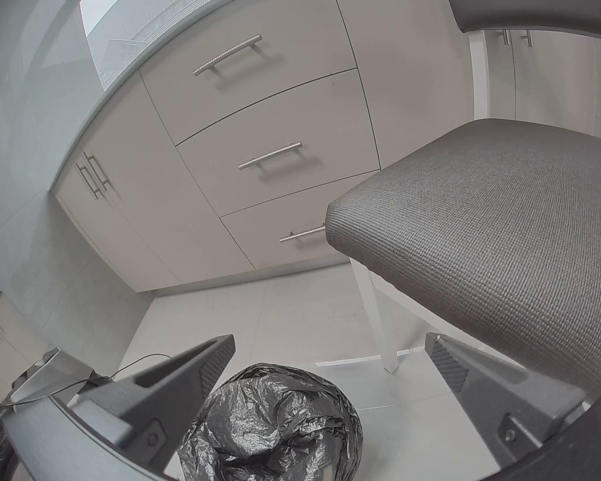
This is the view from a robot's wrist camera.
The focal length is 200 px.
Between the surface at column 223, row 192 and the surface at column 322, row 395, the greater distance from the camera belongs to the surface at column 223, row 192.
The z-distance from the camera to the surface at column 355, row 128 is 38.2 cm.
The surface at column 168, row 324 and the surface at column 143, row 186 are 63.2 cm apart.
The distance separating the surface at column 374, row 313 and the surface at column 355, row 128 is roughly 35.7 cm.
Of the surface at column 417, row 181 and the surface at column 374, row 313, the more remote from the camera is the surface at column 374, row 313.
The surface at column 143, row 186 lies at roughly 51.9 cm from the camera.
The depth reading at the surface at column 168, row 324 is 82.2 cm.
